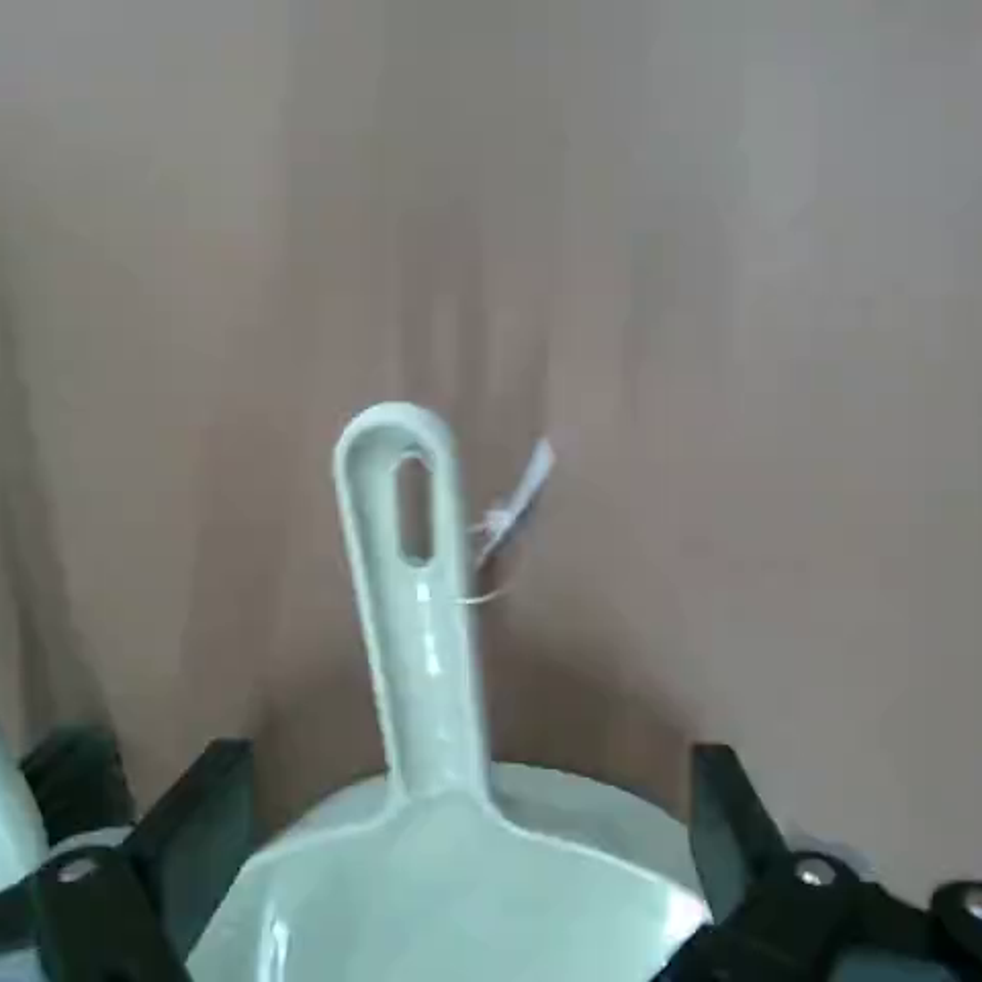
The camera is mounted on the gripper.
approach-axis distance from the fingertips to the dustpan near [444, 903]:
0.11 m
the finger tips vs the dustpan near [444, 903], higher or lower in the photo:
higher
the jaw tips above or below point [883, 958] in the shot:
above
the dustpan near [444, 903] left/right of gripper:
left
